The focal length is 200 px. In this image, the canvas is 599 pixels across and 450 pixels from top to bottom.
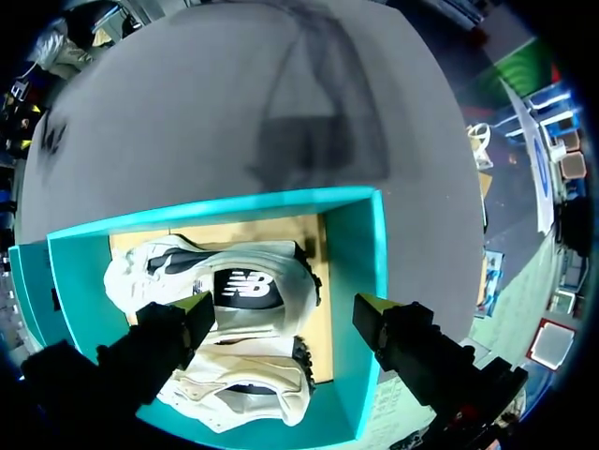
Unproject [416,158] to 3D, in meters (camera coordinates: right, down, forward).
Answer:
(0.202, -0.107, 0.267)

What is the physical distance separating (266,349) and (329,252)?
0.150 m

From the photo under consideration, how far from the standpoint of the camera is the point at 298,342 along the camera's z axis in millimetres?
239

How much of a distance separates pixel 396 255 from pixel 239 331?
0.775 ft

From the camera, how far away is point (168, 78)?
0.238m

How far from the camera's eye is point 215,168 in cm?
24.8

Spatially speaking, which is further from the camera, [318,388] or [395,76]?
[395,76]

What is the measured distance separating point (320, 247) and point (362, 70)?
12.48 inches

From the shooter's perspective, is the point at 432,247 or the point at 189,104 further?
the point at 432,247

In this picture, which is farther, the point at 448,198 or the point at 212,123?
the point at 448,198

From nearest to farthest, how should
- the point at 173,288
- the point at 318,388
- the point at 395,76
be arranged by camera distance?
the point at 173,288, the point at 318,388, the point at 395,76

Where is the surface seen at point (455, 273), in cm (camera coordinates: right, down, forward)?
(31.2, 9.3, 27.7)

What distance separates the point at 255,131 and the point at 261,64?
5.47 inches

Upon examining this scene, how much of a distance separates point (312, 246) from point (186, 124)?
259mm

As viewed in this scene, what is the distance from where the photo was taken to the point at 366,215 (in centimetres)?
12.6

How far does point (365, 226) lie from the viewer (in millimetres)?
129

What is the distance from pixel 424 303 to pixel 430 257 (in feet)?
0.272

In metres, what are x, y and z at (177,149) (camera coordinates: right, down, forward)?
(-0.171, -0.111, 0.243)

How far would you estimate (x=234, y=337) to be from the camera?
0.502ft

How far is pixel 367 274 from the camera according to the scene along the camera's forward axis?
133mm

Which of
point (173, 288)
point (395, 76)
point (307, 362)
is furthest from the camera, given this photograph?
point (395, 76)

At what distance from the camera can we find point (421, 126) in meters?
0.268

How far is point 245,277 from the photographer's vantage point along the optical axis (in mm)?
201
